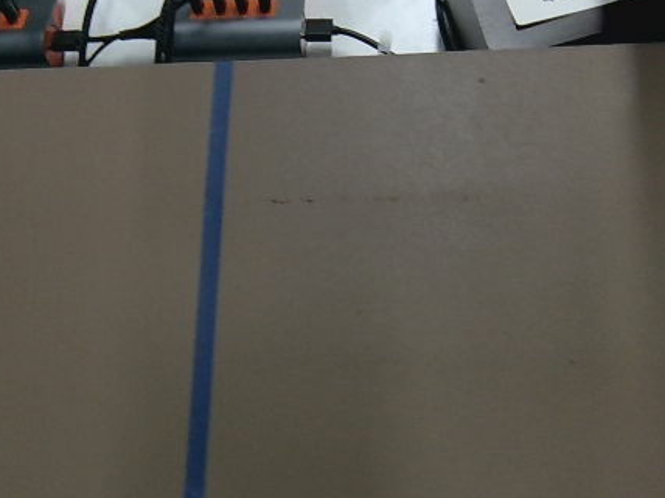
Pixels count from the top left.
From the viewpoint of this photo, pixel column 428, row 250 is 35.3 cm away.
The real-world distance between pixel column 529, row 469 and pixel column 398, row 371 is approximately 7.2 cm.
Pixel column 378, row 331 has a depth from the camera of 34.7 cm.
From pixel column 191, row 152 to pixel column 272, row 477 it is 16.8 cm.
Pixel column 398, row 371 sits 34.2 cm from the camera.
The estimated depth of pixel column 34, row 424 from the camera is 34.9 cm.
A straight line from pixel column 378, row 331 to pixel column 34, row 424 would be 17.5 cm long.
